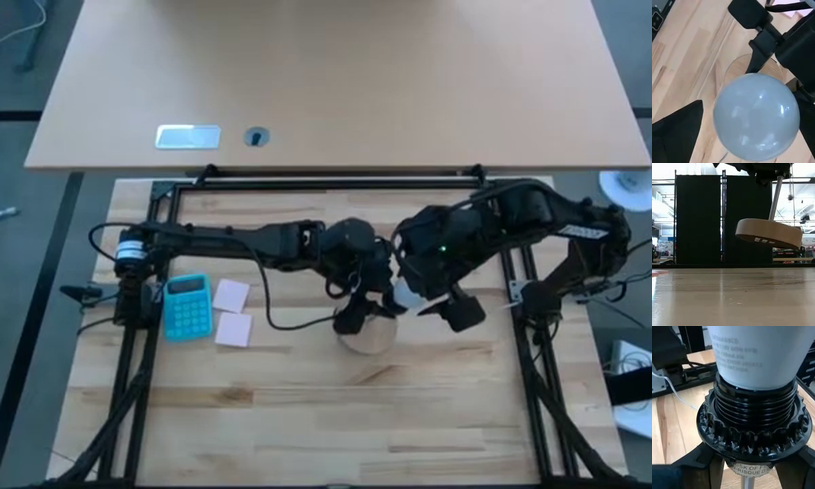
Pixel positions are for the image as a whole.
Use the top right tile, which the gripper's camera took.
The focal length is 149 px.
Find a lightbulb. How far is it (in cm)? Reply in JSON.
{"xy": [755, 116], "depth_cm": 9.1}
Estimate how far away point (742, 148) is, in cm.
9.6
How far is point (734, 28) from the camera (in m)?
0.476
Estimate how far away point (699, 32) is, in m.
0.466
